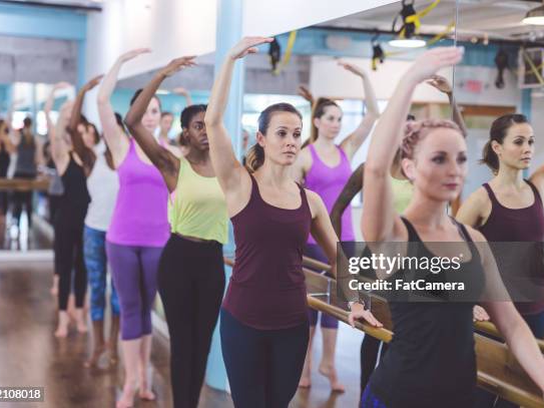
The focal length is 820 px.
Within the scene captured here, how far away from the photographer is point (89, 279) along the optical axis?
18.1ft

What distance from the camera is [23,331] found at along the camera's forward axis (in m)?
6.31

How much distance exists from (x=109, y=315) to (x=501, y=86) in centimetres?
497

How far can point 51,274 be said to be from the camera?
907cm

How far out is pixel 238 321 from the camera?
2.95 meters

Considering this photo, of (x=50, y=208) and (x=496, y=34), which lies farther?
(x=50, y=208)

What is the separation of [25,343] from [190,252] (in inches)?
102

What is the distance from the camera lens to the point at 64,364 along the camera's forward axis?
5.46 metres

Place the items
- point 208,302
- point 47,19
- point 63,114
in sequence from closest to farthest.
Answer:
1. point 208,302
2. point 63,114
3. point 47,19

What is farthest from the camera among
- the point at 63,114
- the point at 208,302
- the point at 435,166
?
the point at 63,114

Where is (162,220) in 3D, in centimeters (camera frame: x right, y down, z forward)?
(-62, 9, 471)

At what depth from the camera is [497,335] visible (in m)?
2.55

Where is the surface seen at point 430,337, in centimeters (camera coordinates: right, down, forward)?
(40, 34, 209)

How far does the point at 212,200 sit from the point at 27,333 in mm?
2949

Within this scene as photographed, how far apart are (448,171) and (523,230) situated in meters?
0.62

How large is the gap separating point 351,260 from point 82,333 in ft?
12.7

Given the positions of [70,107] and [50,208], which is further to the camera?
[50,208]

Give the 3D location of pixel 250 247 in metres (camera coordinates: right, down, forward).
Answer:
(-0.08, 0.15, 2.95)

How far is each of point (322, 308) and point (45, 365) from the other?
2.74 m

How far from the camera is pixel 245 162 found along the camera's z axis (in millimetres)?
3281

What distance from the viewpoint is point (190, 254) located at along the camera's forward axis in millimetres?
3895

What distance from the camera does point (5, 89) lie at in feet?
31.1
